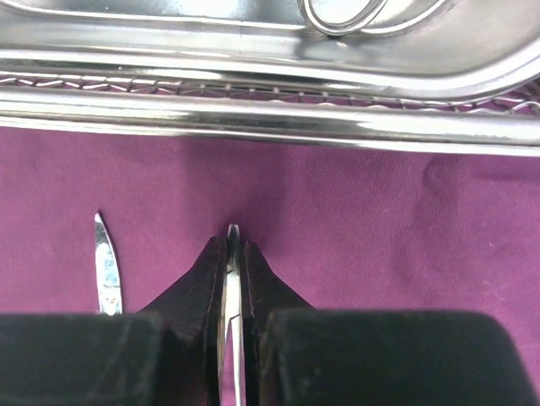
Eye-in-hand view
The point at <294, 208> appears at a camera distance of 14.9 cm.
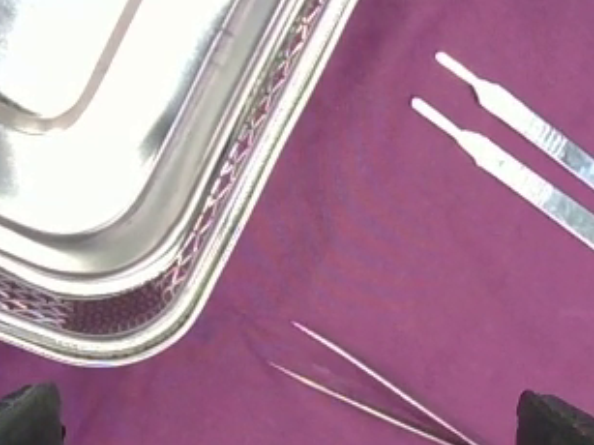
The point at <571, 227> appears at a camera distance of 31.5 cm.
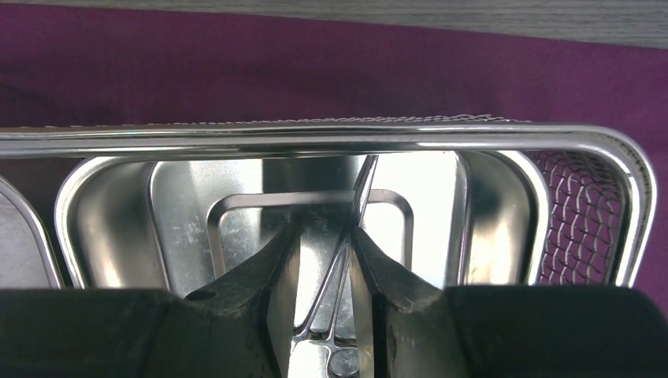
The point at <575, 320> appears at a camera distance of 3.2 cm.
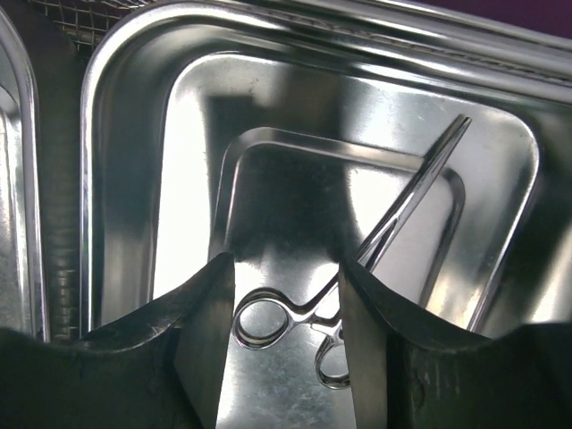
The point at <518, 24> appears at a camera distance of 13.5 cm.
